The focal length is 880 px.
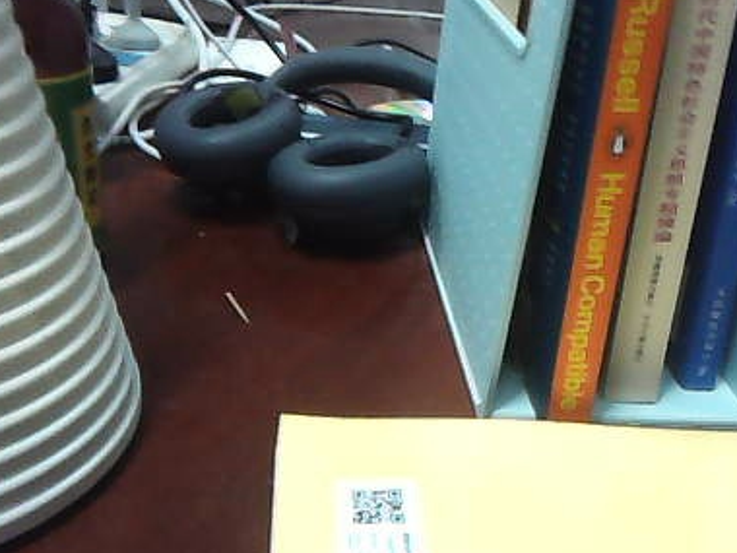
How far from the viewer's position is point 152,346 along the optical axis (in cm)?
36.8

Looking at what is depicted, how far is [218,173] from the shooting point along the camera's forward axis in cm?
48.4

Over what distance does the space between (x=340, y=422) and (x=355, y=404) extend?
25 mm

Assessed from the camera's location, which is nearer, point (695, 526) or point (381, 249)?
point (695, 526)

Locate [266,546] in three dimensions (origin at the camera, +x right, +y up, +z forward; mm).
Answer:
(-31, -83, 269)

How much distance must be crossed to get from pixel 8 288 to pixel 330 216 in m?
0.206

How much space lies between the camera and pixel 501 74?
1.092ft

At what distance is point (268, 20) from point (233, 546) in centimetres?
67.8

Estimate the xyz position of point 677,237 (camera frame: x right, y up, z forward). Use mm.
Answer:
(113, 14, 318)

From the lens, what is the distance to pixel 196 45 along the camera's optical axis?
72.9 cm

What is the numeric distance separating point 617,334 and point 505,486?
0.275 feet

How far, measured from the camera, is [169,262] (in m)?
0.437

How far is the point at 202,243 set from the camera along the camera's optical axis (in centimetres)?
45.9

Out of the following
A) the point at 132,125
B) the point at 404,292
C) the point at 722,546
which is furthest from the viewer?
the point at 132,125

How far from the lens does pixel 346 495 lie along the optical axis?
0.278m

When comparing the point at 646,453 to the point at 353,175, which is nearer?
the point at 646,453

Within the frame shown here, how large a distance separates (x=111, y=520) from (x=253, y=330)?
123 millimetres

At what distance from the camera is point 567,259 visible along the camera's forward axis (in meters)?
0.308

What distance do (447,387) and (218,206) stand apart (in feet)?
0.673

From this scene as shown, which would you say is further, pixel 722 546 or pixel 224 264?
pixel 224 264

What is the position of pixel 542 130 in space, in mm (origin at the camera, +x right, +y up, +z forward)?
(56, 47, 285)

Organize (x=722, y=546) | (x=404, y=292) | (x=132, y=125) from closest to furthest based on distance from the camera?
(x=722, y=546), (x=404, y=292), (x=132, y=125)

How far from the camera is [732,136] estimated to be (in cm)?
30.3
